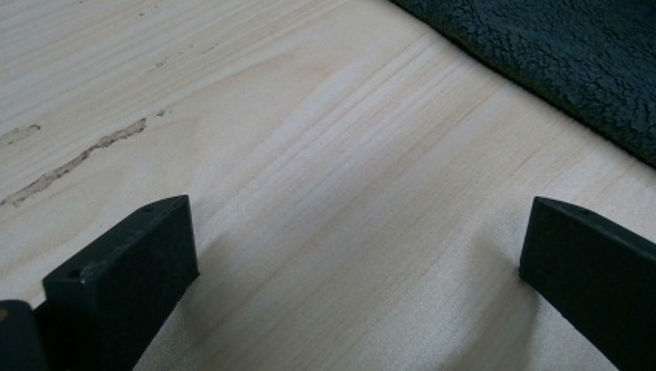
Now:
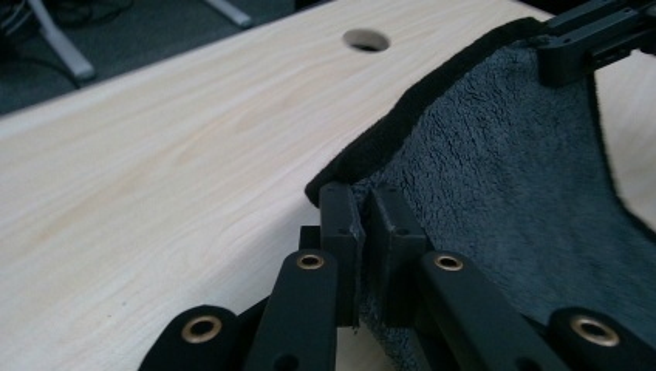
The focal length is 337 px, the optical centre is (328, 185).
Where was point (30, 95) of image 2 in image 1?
out of view
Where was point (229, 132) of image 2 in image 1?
out of view
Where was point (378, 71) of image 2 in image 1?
out of view
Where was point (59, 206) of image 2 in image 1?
out of view
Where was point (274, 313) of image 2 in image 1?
on the gripper
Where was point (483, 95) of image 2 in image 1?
out of view
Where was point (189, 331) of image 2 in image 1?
on the gripper
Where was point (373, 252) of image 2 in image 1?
on the gripper
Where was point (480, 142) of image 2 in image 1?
out of view
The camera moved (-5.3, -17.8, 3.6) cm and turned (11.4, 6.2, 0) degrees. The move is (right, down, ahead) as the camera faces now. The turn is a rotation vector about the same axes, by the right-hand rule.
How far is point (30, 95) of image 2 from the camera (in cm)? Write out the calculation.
Same point in image 1: out of view, so can't triangulate
Estimated depth ~ 129.1 cm
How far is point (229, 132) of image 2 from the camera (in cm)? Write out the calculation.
Same point in image 1: out of view, so can't triangulate
Estimated depth ~ 24.8 cm
